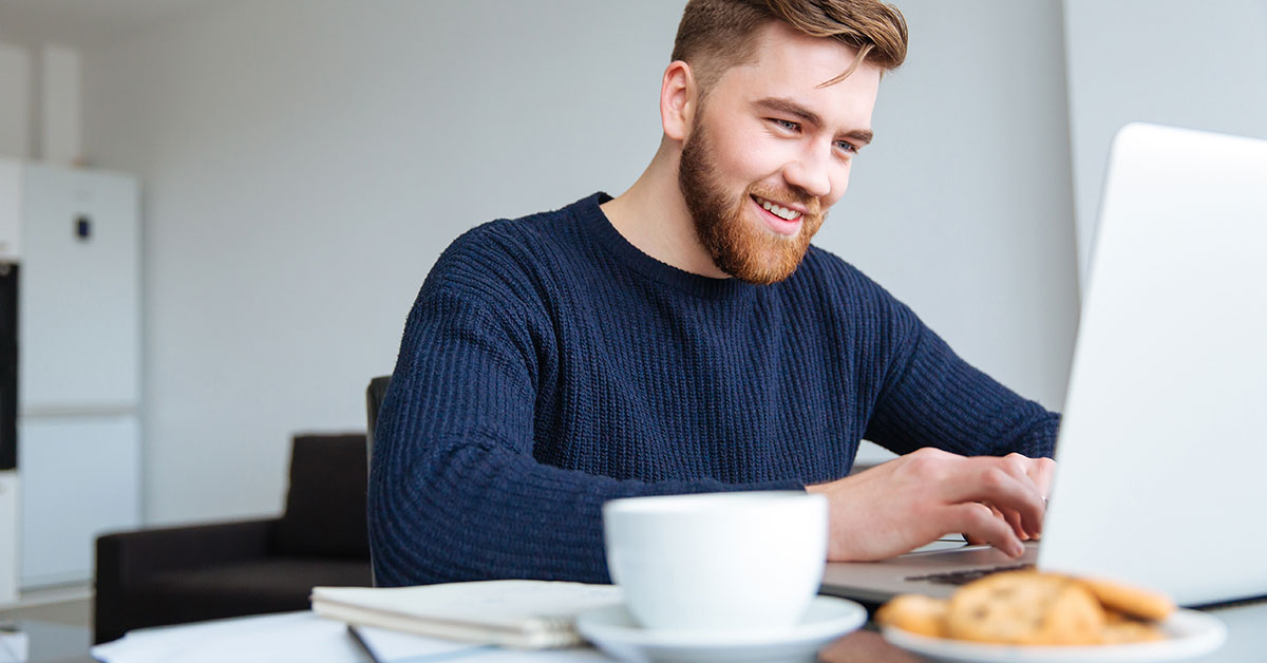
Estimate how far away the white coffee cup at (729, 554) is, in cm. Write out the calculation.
Edges: (606, 561), (827, 551)
True span: about 9.2 cm
Span in the image = sqrt((827 - 606)^2 + (561 - 551)^2) = 221 px
Focal length: about 1120 px
Distance = focal length * true span / span in the image = 1120 * 9.2 / 221 = 46.6 cm
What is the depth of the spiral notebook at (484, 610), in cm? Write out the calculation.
Edges: (311, 602), (619, 602)
True span: about 16.9 cm
Span in the image = 619 - 311 = 308 px
Distance = focal length * true span / span in the image = 1120 * 16.9 / 308 = 61.5 cm
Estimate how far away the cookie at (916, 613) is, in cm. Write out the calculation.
Edges: (876, 614), (945, 630)
True span: about 2.8 cm
Span in the image = sqrt((945 - 876)^2 + (630 - 614)^2) = 71 px
Distance = focal length * true span / span in the image = 1120 * 2.8 / 71 = 44.2 cm
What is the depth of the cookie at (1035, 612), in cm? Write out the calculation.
Edges: (945, 608), (1103, 607)
True span: about 5.9 cm
Span in the image = sqrt((1103 - 945)^2 + (608 - 607)^2) = 158 px
Distance = focal length * true span / span in the image = 1120 * 5.9 / 158 = 41.8 cm
